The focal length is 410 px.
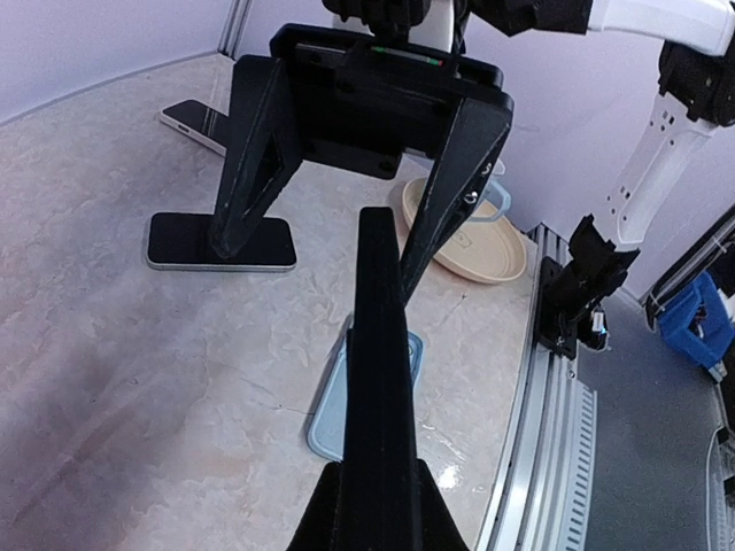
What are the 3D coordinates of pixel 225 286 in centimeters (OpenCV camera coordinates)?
(-13.0, 0.9, 35.3)

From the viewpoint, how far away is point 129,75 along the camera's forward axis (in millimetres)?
536

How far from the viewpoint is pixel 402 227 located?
0.522 metres

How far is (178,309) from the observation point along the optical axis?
1.044 ft

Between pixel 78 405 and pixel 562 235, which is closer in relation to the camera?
pixel 78 405

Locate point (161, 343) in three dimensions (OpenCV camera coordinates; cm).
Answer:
(-16.5, 5.4, 29.1)

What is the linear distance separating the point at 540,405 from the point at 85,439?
434 millimetres

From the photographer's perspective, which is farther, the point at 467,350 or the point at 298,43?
the point at 467,350

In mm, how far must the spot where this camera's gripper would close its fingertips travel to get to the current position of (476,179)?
99

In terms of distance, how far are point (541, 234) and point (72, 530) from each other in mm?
759

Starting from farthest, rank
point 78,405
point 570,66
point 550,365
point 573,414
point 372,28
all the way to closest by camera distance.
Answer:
point 570,66
point 550,365
point 573,414
point 78,405
point 372,28

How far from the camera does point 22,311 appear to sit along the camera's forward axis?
0.246 m

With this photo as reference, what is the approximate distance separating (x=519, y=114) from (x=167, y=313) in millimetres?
611

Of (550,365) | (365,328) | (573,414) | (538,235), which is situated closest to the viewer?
(365,328)

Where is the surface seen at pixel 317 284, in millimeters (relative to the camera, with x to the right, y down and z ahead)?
(-51, 8, 401)

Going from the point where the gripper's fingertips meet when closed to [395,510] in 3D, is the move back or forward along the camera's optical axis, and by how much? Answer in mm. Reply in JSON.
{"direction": "back", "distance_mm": 41}

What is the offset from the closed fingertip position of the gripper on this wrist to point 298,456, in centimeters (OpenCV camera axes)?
(-5.4, 8.4, 18.6)

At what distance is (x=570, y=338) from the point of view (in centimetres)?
49.5

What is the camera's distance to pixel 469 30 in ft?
1.878

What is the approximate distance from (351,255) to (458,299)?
13.7cm

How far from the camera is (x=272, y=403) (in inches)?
11.84

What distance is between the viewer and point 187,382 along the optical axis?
0.923 feet

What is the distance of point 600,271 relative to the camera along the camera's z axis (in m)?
0.458

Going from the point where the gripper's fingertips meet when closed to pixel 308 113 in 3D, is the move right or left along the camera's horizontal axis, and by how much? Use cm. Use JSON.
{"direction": "left", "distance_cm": 2.9}

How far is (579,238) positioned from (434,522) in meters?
0.504

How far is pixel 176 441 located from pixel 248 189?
0.664 feet

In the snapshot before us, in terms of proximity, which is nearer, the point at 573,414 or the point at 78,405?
the point at 78,405
